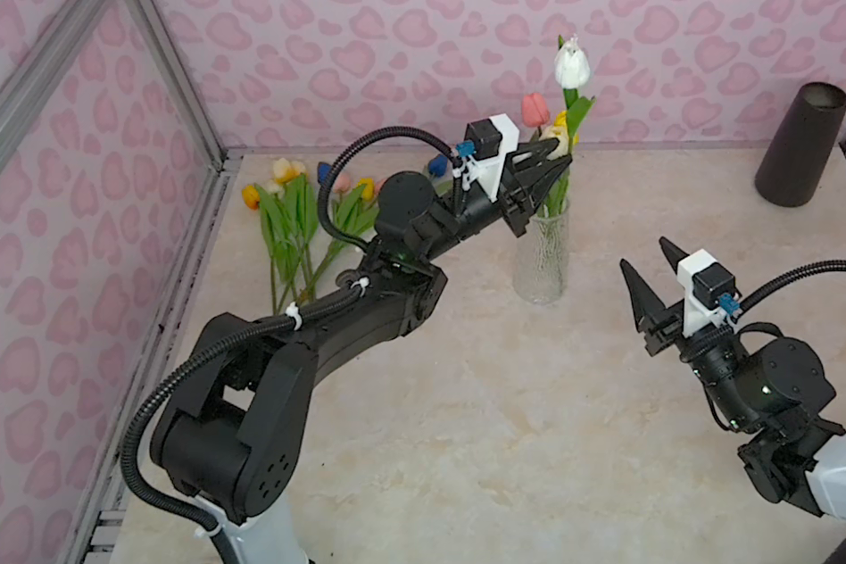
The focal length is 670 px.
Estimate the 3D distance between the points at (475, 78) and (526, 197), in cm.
47.0
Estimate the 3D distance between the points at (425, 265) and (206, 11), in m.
0.62
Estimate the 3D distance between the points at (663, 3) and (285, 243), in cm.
71.1
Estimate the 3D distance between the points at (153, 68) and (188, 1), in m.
0.13
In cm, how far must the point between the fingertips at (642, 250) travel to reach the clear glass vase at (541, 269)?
29.2
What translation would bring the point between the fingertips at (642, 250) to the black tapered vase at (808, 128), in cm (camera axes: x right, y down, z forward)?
32.0, -17.0, 29.4
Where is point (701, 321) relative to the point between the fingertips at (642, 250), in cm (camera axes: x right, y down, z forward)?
4.6, 6.8, -6.6
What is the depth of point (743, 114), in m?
1.22
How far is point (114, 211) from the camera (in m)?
0.97
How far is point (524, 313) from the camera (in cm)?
101.0
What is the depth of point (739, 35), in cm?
109.3
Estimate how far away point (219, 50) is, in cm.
108.8
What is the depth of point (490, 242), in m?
1.09
